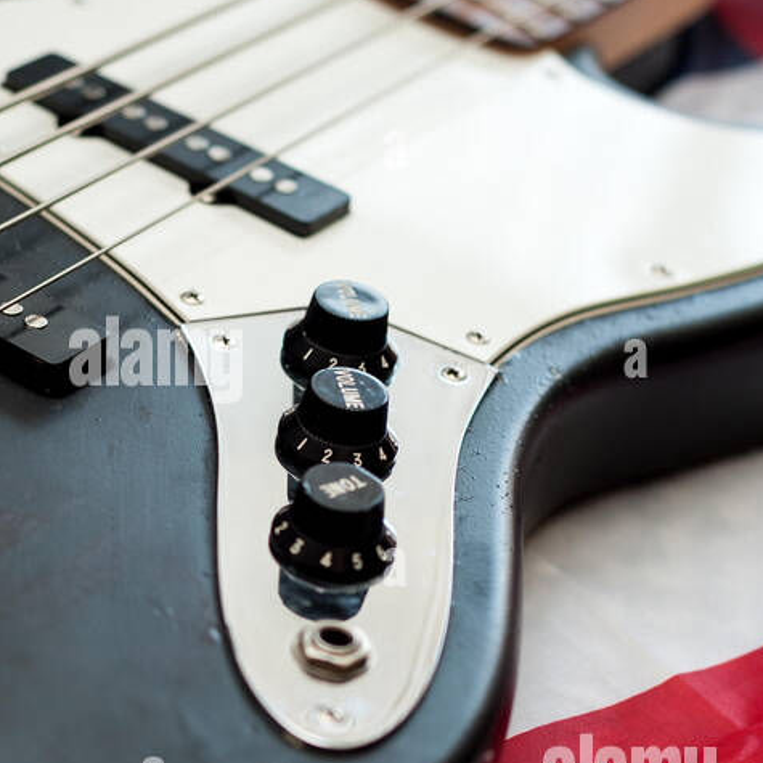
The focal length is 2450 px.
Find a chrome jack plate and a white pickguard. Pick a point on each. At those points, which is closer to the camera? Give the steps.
Chrome jack plate: at (289, 622), depth ≈ 45.7 cm
White pickguard: at (420, 228), depth ≈ 56.5 cm
Compare the depths: 45.7 < 56.5
Answer: chrome jack plate
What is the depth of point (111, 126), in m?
0.58
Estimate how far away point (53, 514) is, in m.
0.47
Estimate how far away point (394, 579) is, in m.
0.47
